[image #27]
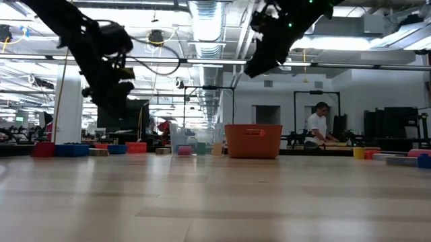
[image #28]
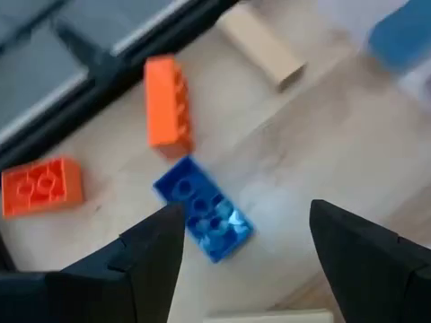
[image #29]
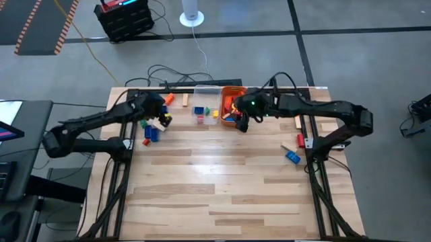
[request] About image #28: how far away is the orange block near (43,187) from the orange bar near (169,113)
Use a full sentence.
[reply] The actual distance between the orange bar near (169,113) and the orange block near (43,187) is close to 10.4 cm.
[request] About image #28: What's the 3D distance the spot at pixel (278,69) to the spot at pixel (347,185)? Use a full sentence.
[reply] The distance separating the spot at pixel (278,69) and the spot at pixel (347,185) is roughly 9.5 cm.
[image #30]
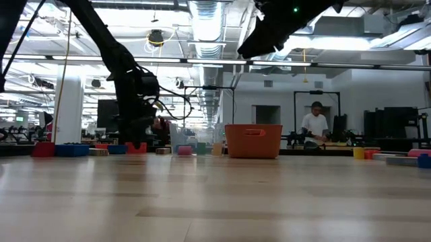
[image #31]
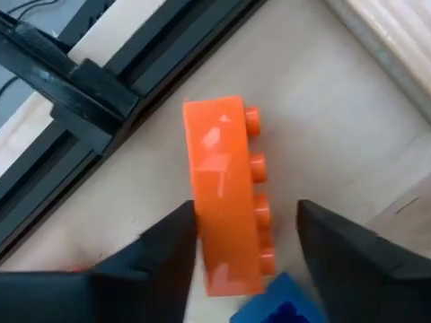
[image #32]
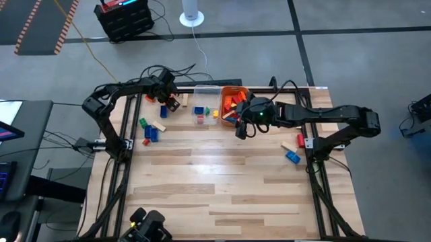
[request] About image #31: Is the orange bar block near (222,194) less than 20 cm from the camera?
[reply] Yes.
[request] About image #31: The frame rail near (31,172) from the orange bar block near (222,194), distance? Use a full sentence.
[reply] The estimated distance from the orange bar block near (222,194) to the frame rail near (31,172) is 8.2 cm.
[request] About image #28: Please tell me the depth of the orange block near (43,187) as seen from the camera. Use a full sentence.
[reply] From the lens, the orange block near (43,187) is about 20.6 cm away.
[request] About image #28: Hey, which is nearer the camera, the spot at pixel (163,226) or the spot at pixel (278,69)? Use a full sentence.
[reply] Between the spot at pixel (163,226) and the spot at pixel (278,69), the one that comes first in depth is the spot at pixel (163,226).
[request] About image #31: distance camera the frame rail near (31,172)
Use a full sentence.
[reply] In camera coordinates, the frame rail near (31,172) has a depth of 11.9 cm.
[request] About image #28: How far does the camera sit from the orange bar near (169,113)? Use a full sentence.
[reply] Along the camera's viewing axis, the orange bar near (169,113) is 19.5 cm out.
